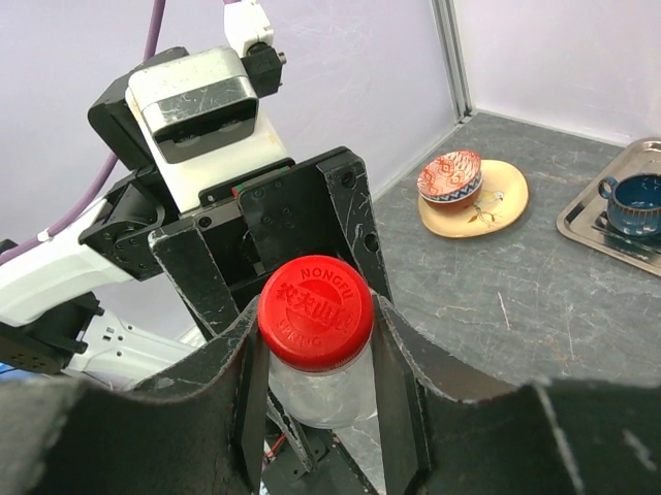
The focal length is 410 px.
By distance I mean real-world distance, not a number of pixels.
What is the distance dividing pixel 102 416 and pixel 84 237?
30.3 cm

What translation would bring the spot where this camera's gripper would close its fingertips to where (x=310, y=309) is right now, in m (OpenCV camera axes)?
(-0.003, -0.004, -0.041)

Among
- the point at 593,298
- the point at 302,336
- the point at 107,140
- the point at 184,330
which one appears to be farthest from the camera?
the point at 184,330

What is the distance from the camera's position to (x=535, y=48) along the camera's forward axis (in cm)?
75.2

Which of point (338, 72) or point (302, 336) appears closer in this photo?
point (302, 336)

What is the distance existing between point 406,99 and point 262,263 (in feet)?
2.63

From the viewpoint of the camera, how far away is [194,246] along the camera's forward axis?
0.567ft

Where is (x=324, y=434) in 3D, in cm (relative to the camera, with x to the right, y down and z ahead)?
(-0.5, 27.5, 59.3)

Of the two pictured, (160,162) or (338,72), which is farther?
(338,72)

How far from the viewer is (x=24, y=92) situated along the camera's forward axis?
1.755 feet

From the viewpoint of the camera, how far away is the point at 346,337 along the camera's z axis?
0.345 ft

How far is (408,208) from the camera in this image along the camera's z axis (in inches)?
32.73

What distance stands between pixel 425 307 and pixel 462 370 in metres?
0.61

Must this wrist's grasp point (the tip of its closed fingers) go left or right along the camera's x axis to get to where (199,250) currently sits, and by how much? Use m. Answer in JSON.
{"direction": "left", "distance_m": 0.053}

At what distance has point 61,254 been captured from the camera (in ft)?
1.04

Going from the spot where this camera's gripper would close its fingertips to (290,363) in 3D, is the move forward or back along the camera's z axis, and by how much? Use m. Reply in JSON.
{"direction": "back", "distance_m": 0.043}

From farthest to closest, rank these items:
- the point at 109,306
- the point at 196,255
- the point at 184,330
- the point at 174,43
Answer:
the point at 184,330, the point at 109,306, the point at 174,43, the point at 196,255

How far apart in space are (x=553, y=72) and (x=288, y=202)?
780mm

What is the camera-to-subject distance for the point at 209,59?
5.82 inches

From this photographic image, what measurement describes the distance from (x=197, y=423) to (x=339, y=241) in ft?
0.52

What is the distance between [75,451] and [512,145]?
0.92 m

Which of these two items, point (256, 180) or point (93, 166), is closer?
point (256, 180)

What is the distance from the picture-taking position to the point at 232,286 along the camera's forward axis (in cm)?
20.9

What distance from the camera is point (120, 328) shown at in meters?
0.47

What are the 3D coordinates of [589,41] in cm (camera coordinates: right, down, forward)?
(43.7, -34.7, 66.9)

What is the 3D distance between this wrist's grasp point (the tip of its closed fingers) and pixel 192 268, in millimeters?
63

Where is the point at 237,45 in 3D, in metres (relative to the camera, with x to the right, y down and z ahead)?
(-0.038, -0.083, 0.165)
